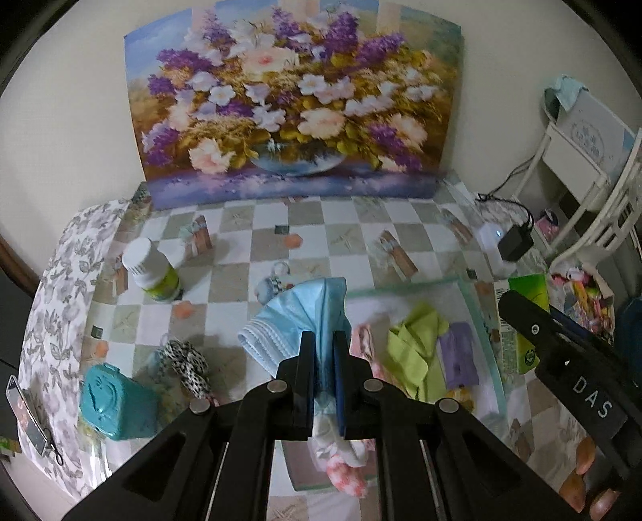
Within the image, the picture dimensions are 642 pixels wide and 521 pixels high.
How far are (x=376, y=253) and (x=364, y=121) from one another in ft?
0.768

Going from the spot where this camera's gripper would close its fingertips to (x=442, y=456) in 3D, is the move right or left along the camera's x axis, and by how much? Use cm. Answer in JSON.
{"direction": "right", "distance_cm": 3.4}

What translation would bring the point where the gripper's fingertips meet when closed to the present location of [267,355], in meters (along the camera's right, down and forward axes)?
(-0.031, 0.013, 0.009)

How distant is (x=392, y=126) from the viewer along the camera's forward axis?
1.210 feet

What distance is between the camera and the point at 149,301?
32.8 centimetres

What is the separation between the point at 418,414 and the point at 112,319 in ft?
1.481

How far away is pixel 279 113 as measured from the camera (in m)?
0.340

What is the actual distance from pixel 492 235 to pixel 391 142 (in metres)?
0.270

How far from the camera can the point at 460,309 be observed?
0.340 metres

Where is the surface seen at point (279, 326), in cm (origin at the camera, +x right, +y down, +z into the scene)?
(-2.4, 3.1, 14.4)

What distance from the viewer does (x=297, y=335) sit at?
139mm

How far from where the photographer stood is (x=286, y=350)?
135 millimetres

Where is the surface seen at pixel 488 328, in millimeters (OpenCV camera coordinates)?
(278, 87, 330)

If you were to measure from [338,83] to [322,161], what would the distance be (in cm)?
14.9

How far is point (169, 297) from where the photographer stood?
0.317 m

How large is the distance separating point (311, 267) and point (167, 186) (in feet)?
1.108

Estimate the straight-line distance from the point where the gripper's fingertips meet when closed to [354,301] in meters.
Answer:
0.212

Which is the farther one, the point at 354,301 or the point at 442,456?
the point at 354,301

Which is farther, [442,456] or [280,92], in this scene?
[280,92]

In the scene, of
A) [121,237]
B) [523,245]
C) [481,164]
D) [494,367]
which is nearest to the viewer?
[494,367]

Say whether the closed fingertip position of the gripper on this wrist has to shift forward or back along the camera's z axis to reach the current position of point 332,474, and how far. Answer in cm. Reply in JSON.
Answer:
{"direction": "forward", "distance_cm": 6.0}

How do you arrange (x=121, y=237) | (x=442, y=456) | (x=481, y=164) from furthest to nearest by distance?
(x=481, y=164), (x=121, y=237), (x=442, y=456)

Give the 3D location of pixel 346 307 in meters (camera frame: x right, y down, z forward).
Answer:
(0.037, 0.044, 0.338)

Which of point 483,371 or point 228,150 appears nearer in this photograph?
point 483,371

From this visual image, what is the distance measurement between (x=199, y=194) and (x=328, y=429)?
0.466 meters

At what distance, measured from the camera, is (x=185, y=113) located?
0.308 m

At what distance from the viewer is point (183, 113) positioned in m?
0.308
